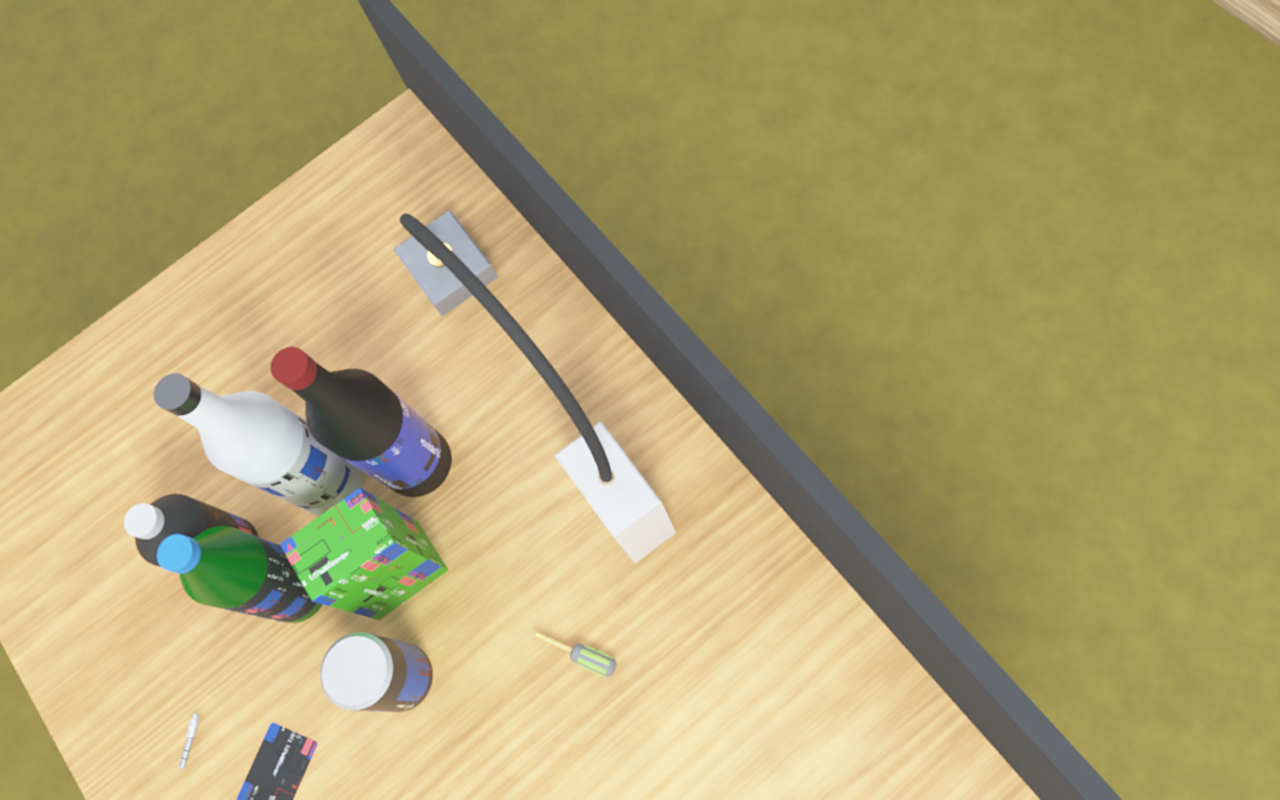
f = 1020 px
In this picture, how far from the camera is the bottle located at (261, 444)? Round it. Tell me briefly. 87 centimeters.
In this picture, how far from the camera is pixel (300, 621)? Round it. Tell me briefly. It's roughly 103 centimeters from the lens.
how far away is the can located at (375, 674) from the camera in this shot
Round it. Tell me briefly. That's 88 centimeters.
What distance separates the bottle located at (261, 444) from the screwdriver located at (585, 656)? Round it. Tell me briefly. 35 centimeters or so.
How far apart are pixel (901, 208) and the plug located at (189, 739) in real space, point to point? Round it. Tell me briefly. Roughly 152 centimeters in a straight line.
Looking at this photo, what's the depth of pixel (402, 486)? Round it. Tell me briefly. Around 101 centimeters.
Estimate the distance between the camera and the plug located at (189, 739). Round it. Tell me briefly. Approximately 100 centimeters.
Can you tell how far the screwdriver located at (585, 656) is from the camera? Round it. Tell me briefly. It's about 97 centimeters away.
